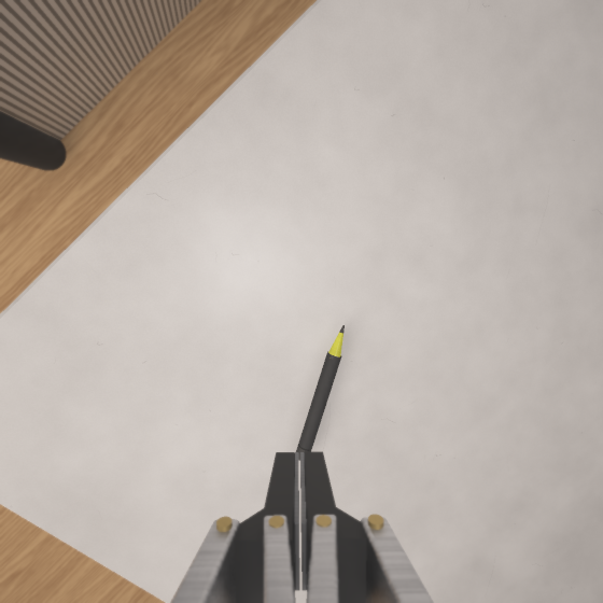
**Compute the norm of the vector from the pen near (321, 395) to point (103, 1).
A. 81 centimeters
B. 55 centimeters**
A

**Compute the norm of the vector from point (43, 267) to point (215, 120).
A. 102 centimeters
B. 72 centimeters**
A

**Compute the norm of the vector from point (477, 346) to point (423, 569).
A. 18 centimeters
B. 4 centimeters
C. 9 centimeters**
A

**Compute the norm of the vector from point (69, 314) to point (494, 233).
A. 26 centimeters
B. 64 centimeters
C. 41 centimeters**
A

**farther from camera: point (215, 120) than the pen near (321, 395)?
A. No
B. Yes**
A

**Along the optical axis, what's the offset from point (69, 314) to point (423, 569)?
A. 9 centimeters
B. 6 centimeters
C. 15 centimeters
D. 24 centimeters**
A

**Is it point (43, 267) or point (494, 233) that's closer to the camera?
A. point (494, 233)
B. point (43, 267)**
A

